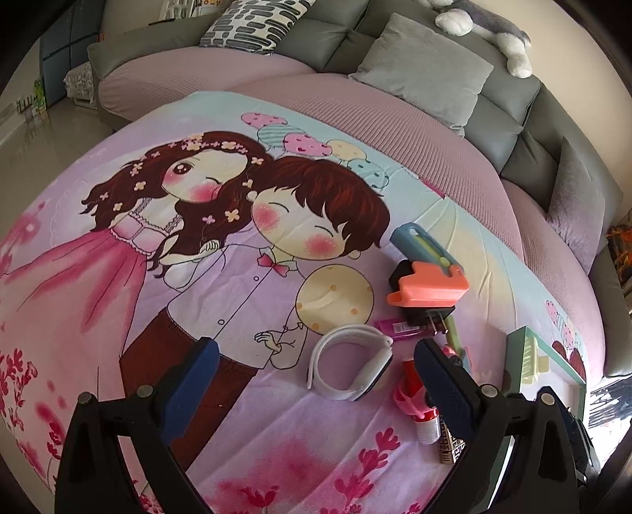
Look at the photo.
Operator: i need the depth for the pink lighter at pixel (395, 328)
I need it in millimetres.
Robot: About 183 millimetres
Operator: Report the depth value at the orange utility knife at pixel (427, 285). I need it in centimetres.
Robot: About 15.2 centimetres
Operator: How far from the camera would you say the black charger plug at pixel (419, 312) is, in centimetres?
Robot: About 17.4 centimetres
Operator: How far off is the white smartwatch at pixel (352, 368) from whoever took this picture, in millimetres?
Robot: About 166 millimetres
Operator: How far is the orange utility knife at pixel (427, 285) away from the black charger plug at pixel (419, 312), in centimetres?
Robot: About 3.1 centimetres
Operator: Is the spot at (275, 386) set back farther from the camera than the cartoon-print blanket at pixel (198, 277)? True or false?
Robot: False
